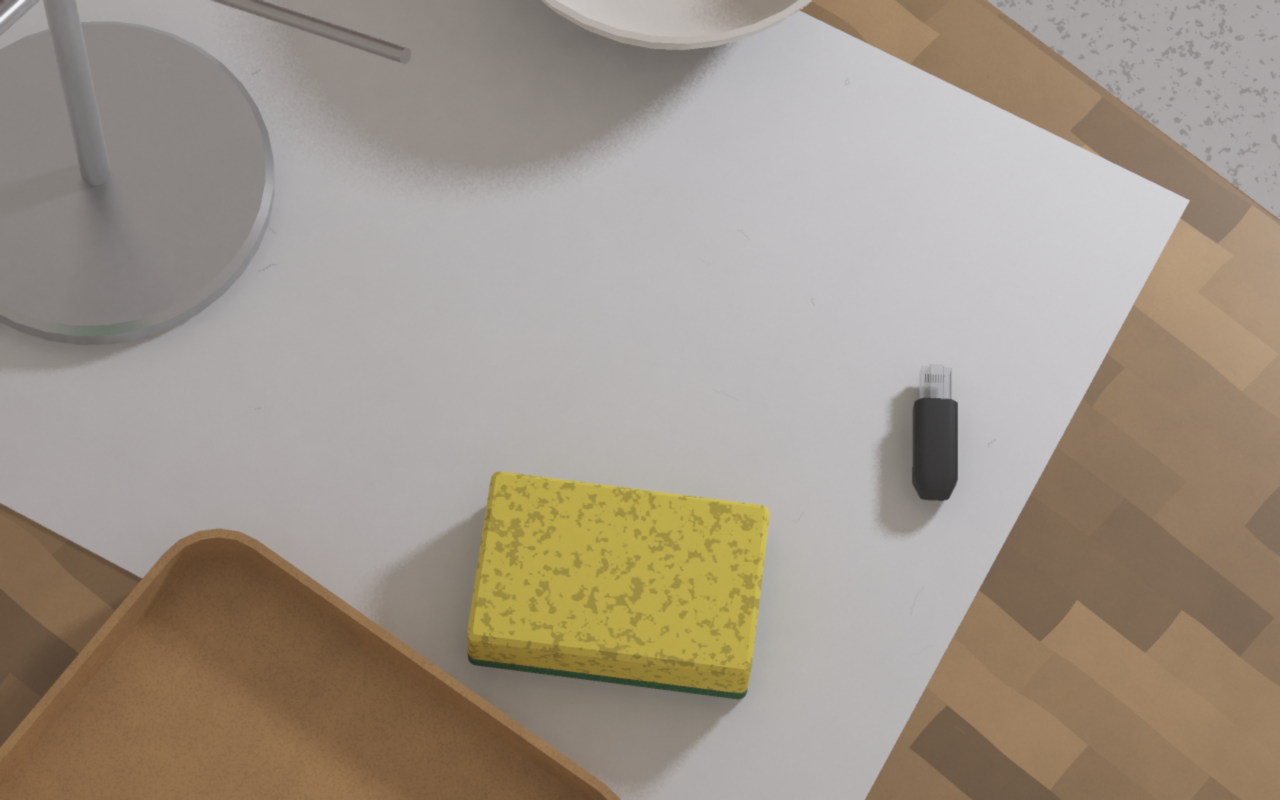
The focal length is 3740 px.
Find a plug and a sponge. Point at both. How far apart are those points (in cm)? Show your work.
Plug: pixel (935, 435), depth ≈ 141.8 cm
Sponge: pixel (618, 585), depth ≈ 137.4 cm
Offset in the image plane ≈ 13.2 cm
Depth offset = 141.8 − 137.4 = 4.4 cm
Distance = √(offset in the image plane² + depth offset²) = √(13.2² + 4.4²) = 13.9 cm
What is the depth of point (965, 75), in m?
1.500
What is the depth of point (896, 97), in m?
1.494
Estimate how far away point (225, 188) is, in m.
1.451
